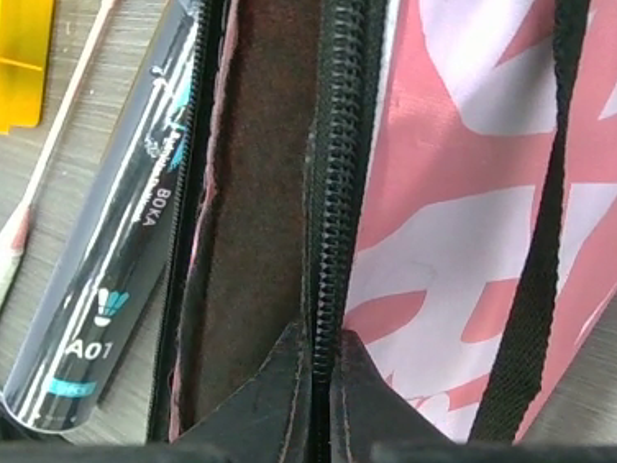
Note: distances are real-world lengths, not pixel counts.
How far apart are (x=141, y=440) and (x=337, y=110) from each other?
43.0 centimetres

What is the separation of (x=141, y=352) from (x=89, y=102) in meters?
0.204

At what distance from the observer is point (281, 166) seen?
132 millimetres

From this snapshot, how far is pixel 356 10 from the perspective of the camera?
10.2 cm

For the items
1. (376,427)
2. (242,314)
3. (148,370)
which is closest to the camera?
(376,427)

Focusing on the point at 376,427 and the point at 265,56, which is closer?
the point at 376,427

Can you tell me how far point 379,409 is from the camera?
0.092 meters

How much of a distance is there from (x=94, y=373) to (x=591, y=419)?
330mm

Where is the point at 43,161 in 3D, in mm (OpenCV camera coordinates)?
(-226, -59, 559)

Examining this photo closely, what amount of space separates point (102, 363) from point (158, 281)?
0.227 ft

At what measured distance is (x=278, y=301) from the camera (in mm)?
137

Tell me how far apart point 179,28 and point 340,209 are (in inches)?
11.02

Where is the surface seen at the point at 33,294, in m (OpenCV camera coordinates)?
(-0.242, 0.056, 0.572)

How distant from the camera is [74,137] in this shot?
53.3 centimetres

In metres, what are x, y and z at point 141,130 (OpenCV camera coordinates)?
(-0.096, -0.058, 0.379)

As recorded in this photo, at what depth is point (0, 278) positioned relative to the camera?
57.8 centimetres

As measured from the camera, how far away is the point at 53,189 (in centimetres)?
55.4

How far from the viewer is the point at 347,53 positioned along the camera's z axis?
102 millimetres

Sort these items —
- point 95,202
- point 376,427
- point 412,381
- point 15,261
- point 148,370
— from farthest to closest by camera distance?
point 15,261
point 148,370
point 95,202
point 412,381
point 376,427

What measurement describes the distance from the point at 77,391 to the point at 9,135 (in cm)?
27.3

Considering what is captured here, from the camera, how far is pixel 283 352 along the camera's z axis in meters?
0.121

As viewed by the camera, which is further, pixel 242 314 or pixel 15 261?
pixel 15 261

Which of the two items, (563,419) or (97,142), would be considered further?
(97,142)
